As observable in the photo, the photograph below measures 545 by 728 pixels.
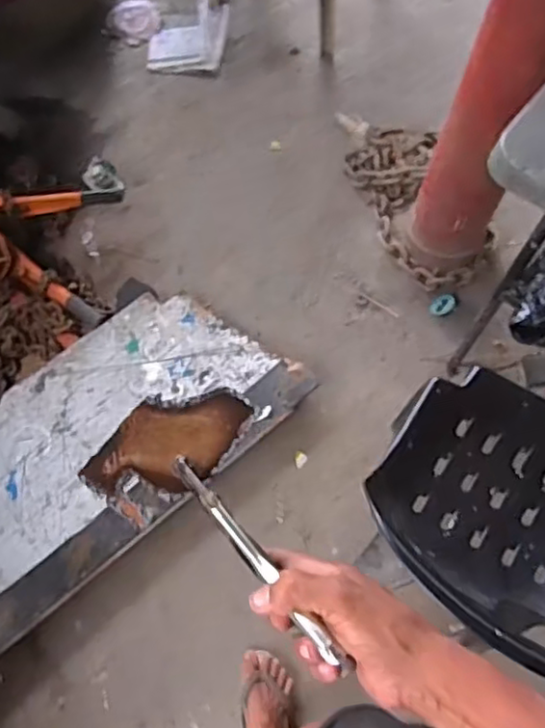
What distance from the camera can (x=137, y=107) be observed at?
2.062m

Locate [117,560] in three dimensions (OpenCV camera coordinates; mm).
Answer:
(-338, 429, 1354)

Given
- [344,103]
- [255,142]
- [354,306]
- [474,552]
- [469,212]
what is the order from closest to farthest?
[474,552] → [469,212] → [354,306] → [255,142] → [344,103]

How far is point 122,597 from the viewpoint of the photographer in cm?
135.0

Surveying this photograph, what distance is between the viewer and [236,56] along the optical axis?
6.960 ft

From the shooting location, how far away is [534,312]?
124.6 cm

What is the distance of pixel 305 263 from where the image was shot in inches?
73.31

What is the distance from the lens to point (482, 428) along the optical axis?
1.157 metres

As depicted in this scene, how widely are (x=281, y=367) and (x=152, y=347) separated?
1.064 ft

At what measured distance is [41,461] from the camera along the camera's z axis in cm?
144.5

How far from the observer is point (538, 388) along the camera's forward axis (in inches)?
65.08

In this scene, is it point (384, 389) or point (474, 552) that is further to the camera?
point (384, 389)

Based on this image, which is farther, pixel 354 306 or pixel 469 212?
pixel 354 306

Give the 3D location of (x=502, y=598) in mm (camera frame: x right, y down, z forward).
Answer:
(350, 364, 1025)

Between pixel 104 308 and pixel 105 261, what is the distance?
5.82 inches

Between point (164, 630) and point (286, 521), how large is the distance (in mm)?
364

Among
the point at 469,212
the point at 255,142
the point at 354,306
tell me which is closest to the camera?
the point at 469,212

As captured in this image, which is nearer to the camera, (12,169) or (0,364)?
(0,364)

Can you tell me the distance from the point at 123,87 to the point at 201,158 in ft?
1.335

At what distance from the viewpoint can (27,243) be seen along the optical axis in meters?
1.750

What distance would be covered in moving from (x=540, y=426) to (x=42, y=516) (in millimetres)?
1022

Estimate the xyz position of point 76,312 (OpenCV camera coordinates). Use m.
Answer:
(-0.512, -0.130, 1.653)

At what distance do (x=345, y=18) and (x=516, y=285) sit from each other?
1.448m
